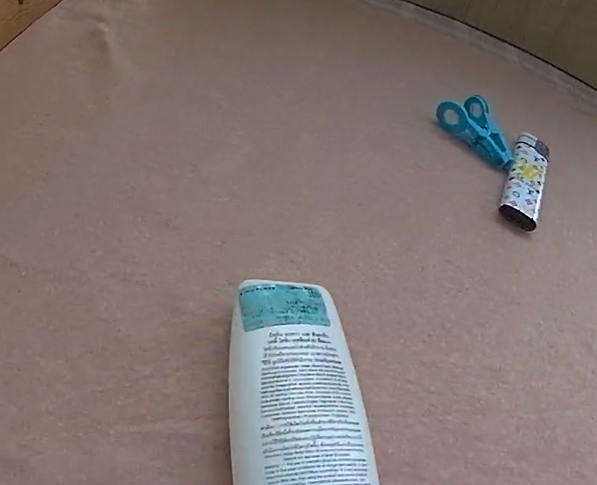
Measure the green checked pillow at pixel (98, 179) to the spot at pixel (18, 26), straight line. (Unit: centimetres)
This photo doesn't show any green checked pillow.

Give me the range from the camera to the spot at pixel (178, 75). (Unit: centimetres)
about 28.3 cm

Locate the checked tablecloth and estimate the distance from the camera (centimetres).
This photo doesn't show any checked tablecloth.

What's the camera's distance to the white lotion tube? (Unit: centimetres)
about 14.0 cm

